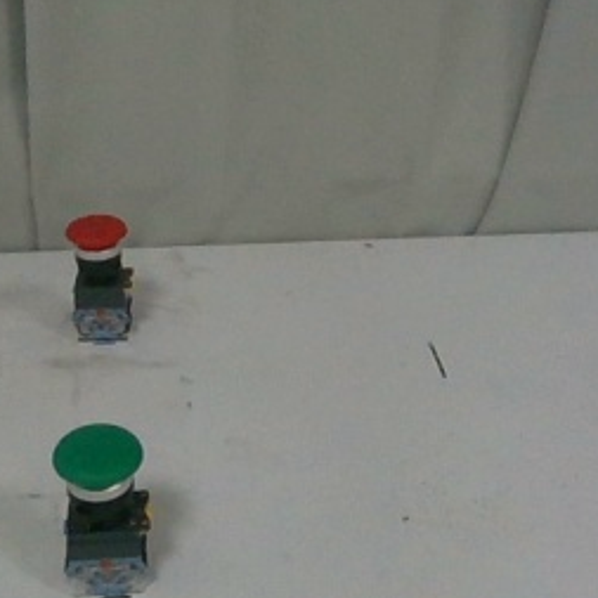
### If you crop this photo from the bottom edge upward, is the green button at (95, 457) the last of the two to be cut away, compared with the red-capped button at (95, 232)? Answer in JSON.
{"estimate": "no"}

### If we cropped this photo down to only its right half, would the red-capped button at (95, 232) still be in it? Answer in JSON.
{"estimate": "no"}

